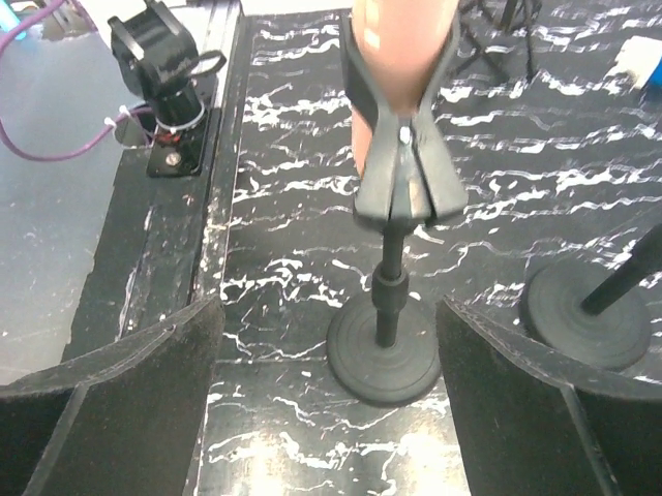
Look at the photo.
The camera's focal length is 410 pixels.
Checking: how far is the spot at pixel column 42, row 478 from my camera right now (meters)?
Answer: 0.061
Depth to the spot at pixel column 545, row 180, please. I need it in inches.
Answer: 18.1
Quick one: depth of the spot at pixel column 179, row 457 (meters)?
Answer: 0.108
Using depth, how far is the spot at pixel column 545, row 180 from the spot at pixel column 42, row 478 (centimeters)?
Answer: 50.5
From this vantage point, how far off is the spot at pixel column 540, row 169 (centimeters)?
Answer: 46.8
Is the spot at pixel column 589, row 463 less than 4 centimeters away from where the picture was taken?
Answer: no
